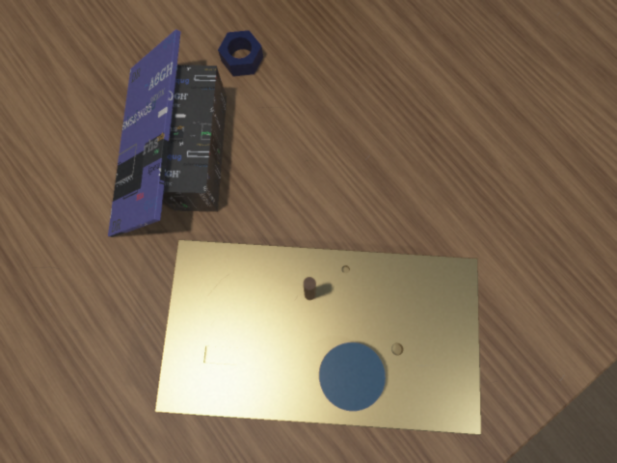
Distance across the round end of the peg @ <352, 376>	3.9 cm
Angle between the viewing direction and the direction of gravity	15°
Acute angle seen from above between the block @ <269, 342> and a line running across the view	4°
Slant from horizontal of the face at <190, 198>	90°
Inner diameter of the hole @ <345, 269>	0.5 cm
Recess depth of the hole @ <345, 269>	0.6 cm
